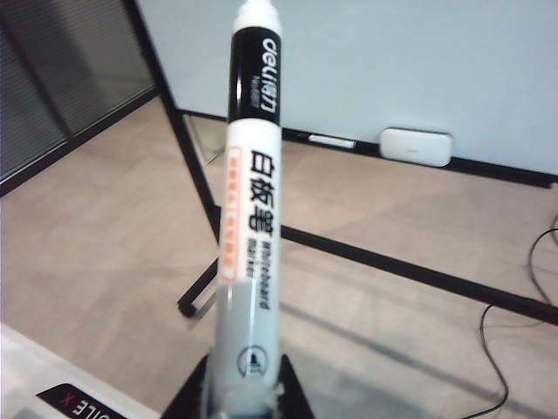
| which nearer the whiteboard at (366, 60) or the marker pen at (250, 210) | the marker pen |
| which nearer the eraser block at (417, 147) or the point at (330, 205) | the eraser block at (417, 147) |
| which nearer the point at (486, 243) or the point at (16, 275) | the point at (486, 243) |
| which nearer the point at (451, 122) or the point at (377, 167) | the point at (451, 122) |
